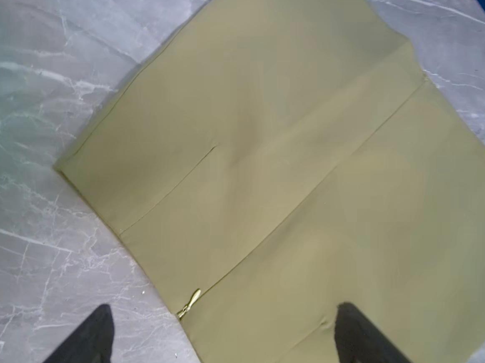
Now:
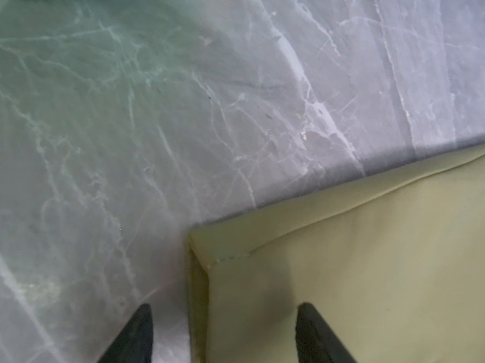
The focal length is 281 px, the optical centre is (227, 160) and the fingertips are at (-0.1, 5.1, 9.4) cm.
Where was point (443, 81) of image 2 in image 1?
[135, 26]
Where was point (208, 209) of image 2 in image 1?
[58, 154]
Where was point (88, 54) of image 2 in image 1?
out of view
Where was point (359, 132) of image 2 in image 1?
[107, 78]
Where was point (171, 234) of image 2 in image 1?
[49, 173]
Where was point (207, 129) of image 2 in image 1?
[36, 128]
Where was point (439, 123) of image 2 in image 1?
[146, 44]
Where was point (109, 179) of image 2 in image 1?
[9, 173]
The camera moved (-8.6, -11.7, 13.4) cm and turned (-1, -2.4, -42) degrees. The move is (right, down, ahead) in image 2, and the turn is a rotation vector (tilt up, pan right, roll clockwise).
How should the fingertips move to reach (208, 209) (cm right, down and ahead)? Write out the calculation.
In image 1: (58, 154)
Lens distortion: small
With the camera's turn undone = (58, 154) rotated by (1, 2.4, 42) degrees = (120, 44)
Parallax in y = 44 - 209 = -165 px
Pixels from centre = 44 - 160 = -116 px
Depth = (focal length * move down - pixels from centre * move ahead) / parallax = (281 * (-11.7) - (-116) * 13.4) / (-165) = (-3287.7 - (-1554.4)) / (-165) = -1733.3 / (-165) = 10.5 cm
Right of the camera = (x - centre x) * depth / focal length = (208 - 227) * 10.5 / 281 = -0.7 cm
Down from the camera = (y - centre y) * depth / focal length = (209 - 160) * 10.5 / 281 = 1.8 cm
Offset = (right, down, depth) - fingertips = (-0.7, 1.8, 10.5) - (-0.1, 5.1, 9.4) = (-0.6, -3.3, 1.1) cm
If I closed now, would that point be between the fingertips? no
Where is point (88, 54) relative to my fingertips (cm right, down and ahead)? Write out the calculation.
In image 1: out of view, so can't triangulate
Depth by eye ~ 9.9 cm
Right of the camera ~ -4.9 cm
Down from the camera ~ -3.5 cm
Offset = (right, down, depth) - fingertips = (-4.9, -3.5, 9.9) - (-0.1, 5.1, 9.4) = (-4.8, -8.6, 0.5) cm
If I closed now, would that point be between the fingertips? no
